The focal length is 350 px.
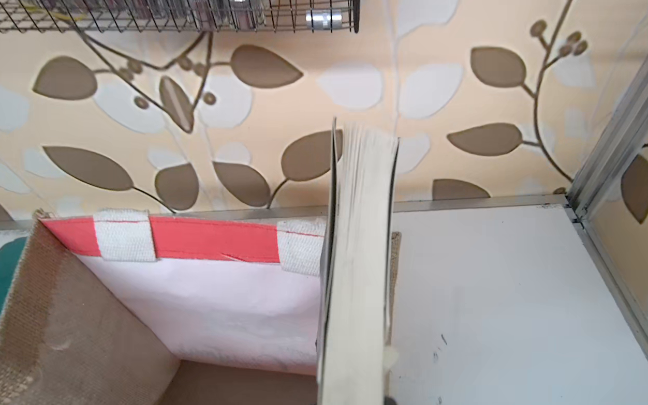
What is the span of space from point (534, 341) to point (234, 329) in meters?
0.341

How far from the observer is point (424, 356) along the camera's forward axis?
39.2 cm

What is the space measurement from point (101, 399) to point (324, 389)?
0.275 metres

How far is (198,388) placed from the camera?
0.385m

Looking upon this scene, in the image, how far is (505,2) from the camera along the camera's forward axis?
36.9 cm

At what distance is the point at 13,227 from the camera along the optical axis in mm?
605

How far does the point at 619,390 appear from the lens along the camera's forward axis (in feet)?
1.128

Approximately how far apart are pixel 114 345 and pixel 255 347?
121 mm

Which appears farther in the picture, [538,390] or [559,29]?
[559,29]

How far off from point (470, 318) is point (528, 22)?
1.058ft

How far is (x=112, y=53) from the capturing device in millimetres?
430

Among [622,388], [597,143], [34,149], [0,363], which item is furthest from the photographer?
[34,149]

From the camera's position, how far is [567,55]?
403 millimetres

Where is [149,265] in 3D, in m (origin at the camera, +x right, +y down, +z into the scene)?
(-0.126, 0.043, 0.257)

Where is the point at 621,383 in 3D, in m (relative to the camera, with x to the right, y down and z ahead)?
(0.323, 0.183, 0.348)

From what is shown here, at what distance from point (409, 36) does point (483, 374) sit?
1.194ft

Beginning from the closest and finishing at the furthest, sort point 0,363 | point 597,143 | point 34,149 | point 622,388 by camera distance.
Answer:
1. point 0,363
2. point 622,388
3. point 597,143
4. point 34,149

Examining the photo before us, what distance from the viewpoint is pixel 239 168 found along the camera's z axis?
0.534m

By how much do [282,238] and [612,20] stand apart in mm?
428

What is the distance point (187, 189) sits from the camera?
56.4 centimetres

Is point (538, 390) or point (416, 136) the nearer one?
point (538, 390)

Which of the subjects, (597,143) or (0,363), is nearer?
(0,363)

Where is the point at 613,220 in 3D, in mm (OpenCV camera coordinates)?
(433, 26, 497)
